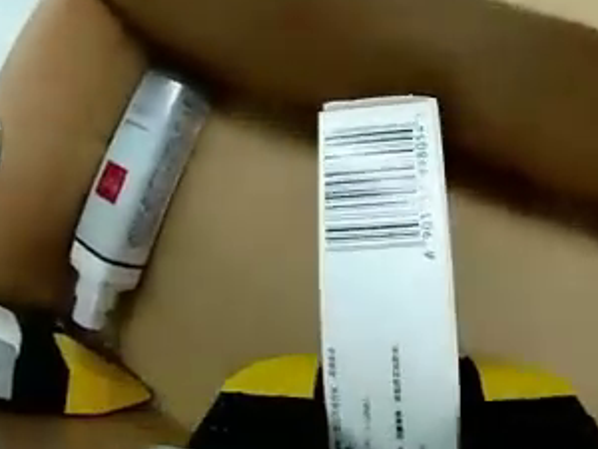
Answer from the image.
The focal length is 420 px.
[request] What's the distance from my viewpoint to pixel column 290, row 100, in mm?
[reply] The camera is 164 mm from pixel column 290, row 100.
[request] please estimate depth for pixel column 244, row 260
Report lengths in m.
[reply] Roughly 0.168 m.
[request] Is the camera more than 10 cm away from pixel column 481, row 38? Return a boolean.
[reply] False
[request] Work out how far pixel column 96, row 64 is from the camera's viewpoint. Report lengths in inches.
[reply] Approximately 5.9 in.
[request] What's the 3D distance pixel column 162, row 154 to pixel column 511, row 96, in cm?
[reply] 13.7 cm or so.
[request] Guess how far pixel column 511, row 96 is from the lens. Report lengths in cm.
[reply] Somewhere near 9.2 cm.
